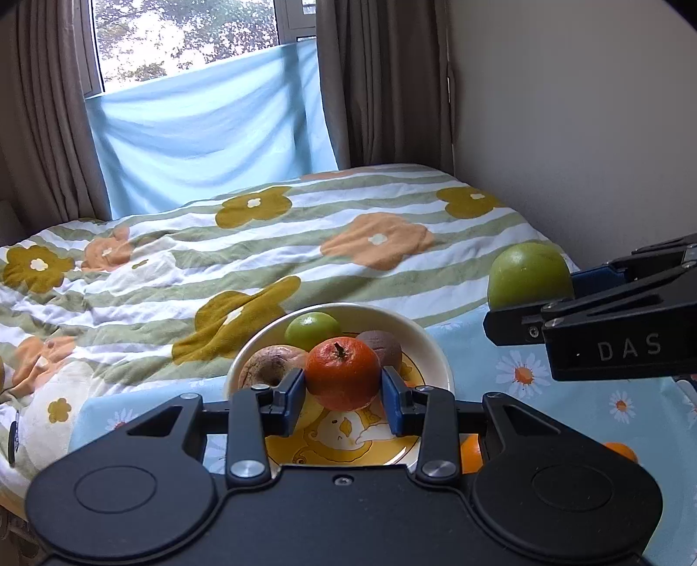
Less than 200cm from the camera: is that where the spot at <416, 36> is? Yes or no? yes
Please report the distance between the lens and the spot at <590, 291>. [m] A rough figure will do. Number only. 0.14
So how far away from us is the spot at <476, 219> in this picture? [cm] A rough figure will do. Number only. 86
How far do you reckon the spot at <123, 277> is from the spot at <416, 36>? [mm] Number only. 1456
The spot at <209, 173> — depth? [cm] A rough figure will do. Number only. 134
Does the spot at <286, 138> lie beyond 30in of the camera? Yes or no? yes
